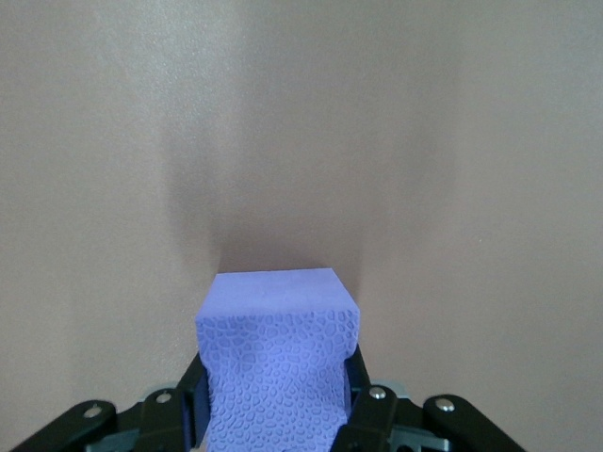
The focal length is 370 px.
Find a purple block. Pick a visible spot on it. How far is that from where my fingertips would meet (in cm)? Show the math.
Where the fingertips would meet: at (279, 360), depth ≈ 16.4 cm
Purple block: at (277, 331), depth ≈ 13.0 cm
Ahead = object depth - fingertip depth = 13.0 - 16.4 = -3.4 cm
Right of the fingertips ≈ 0.1 cm
Down from the fingertips ≈ -2.2 cm
Straight-line distance = sqrt(ahead^2 + right^2 + down^2) = sqrt((-3.4)^2 + 0.1^2 + (-2.2)^2) = 4.1 cm
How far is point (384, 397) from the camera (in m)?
0.111
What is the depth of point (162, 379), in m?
0.189
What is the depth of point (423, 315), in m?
0.204
